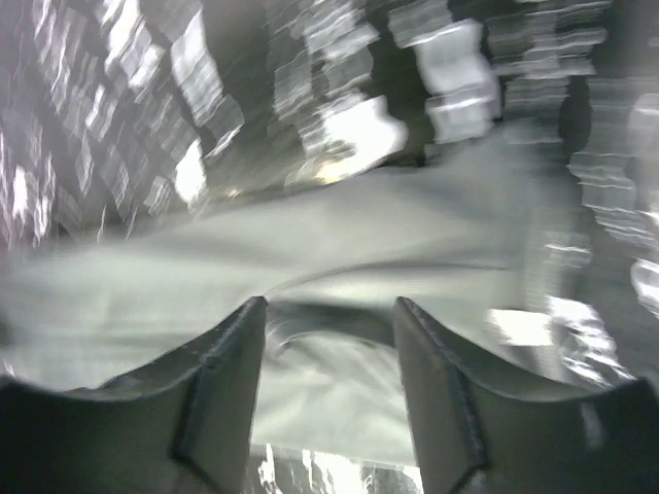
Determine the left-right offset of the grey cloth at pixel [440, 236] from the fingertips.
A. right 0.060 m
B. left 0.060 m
A.
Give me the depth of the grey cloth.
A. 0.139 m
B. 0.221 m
B.
